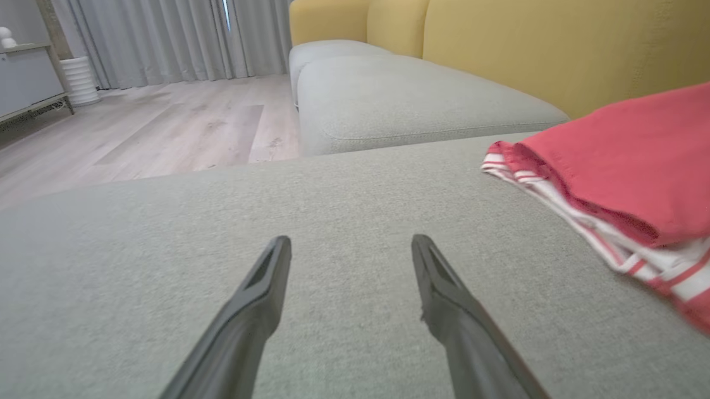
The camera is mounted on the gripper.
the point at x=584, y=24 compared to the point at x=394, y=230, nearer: the point at x=394, y=230
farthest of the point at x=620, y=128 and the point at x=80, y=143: the point at x=80, y=143
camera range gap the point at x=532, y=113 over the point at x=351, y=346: 482 mm
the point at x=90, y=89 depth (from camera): 2486 mm
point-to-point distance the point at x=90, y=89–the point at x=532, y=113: 3226 mm
